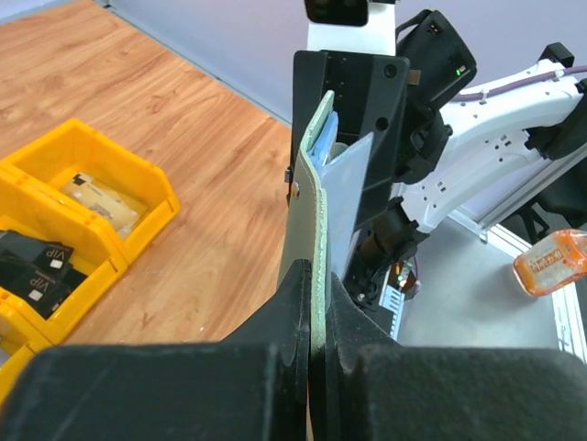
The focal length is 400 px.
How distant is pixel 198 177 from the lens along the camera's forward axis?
67.9cm

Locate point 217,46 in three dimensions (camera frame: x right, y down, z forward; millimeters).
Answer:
(-165, -383, 886)

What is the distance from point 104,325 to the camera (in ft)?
1.607

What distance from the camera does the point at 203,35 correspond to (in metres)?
0.881

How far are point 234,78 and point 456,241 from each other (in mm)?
620

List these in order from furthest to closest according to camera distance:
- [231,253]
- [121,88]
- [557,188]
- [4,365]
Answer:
[557,188] > [121,88] > [231,253] > [4,365]

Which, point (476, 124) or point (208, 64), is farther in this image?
point (208, 64)

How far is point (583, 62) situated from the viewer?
0.643 metres

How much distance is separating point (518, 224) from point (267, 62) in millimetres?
2202

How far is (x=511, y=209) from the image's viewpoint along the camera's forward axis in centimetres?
86.5

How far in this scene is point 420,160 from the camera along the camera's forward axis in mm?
371

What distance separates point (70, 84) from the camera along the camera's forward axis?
2.259 feet

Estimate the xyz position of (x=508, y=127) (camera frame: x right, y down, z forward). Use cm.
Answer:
(23.8, -10.3, 42.1)

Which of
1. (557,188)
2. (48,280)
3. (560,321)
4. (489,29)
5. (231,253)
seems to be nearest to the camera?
(48,280)

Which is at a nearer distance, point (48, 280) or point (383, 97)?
point (383, 97)

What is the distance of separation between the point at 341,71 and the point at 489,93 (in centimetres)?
24.7

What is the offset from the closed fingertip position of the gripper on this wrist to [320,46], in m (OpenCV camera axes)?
(0.008, -0.133, 0.108)

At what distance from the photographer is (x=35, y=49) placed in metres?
0.706

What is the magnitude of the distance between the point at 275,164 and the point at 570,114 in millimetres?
489

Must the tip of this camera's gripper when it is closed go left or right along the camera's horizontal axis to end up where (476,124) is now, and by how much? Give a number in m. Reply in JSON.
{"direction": "right", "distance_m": 0.180}

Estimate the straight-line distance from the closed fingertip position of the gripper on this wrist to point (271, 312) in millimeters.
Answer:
53

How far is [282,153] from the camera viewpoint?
0.797 meters

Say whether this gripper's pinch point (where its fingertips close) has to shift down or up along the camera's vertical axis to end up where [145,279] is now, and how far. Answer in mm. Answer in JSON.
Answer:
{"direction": "down", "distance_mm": 59}

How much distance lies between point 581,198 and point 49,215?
8.209 feet

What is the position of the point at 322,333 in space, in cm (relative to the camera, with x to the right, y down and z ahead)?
(0.6, 2.4, 8.6)

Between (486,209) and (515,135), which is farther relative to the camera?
(486,209)

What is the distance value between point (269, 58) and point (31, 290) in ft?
2.081
